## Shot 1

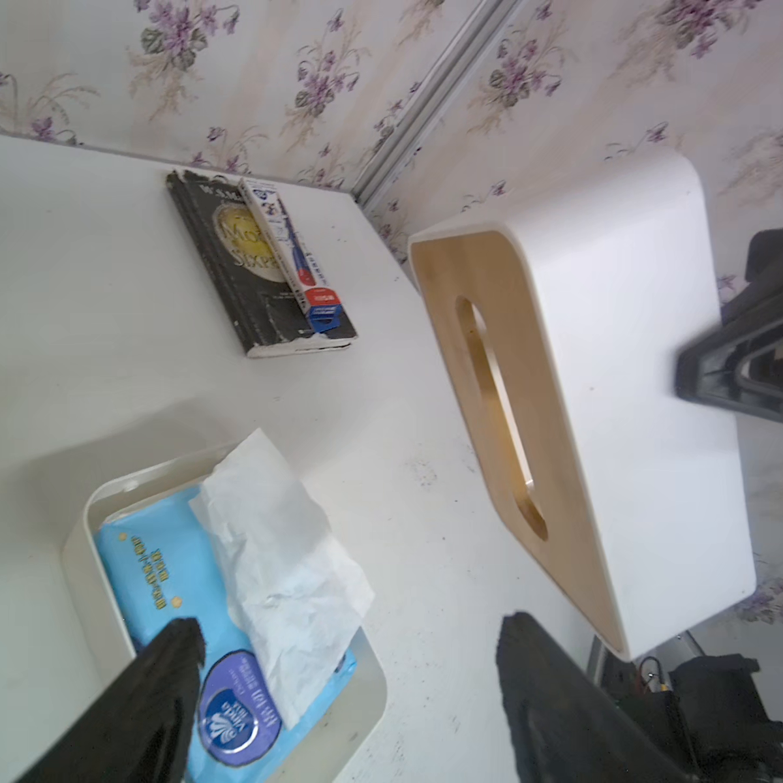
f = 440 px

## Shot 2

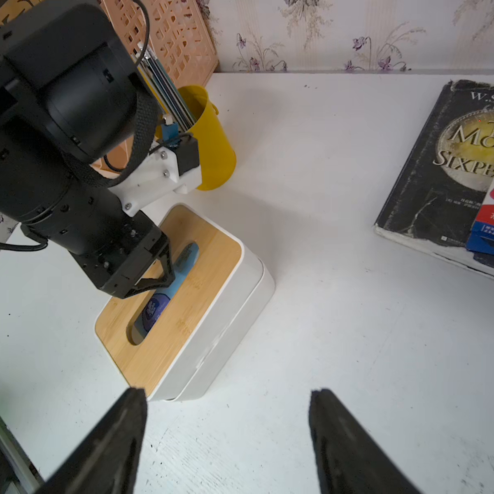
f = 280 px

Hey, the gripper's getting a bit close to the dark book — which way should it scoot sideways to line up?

right

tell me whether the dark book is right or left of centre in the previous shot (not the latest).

left

